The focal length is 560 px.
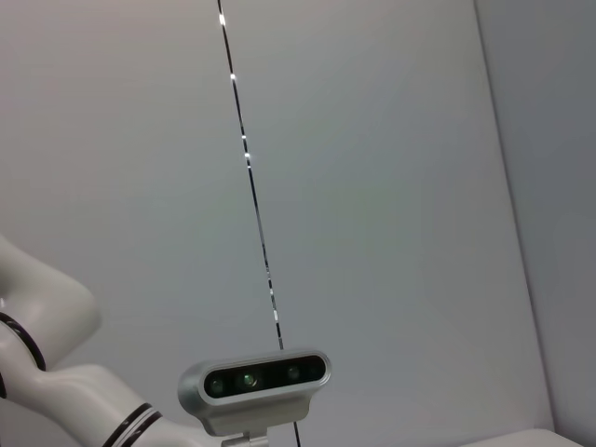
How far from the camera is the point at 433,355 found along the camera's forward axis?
882 millimetres

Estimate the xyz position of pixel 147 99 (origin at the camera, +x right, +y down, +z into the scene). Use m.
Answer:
(-0.228, -0.184, 0.826)

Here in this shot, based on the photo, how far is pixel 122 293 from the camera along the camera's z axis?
81.6cm

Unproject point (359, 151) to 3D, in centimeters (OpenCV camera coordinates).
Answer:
(8.6, -11.5, 87.6)

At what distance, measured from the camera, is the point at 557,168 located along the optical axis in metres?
0.777

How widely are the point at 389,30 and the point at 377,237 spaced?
0.326 m

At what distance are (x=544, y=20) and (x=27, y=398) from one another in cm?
73.4

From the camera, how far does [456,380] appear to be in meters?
0.886

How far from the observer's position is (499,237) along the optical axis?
903mm

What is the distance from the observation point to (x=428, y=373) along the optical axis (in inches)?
34.66

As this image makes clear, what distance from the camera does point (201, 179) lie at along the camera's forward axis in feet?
2.749

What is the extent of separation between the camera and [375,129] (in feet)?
2.891

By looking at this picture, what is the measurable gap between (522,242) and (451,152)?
7.21 inches

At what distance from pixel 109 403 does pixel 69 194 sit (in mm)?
436

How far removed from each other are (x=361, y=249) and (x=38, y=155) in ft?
1.598

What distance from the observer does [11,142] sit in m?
0.794

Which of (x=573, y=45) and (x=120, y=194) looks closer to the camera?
(x=573, y=45)

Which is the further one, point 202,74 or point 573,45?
point 202,74

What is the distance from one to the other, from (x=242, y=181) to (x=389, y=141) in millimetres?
239

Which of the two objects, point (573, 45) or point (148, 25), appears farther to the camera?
point (148, 25)

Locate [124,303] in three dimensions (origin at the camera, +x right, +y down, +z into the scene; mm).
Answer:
(-259, 112, 816)
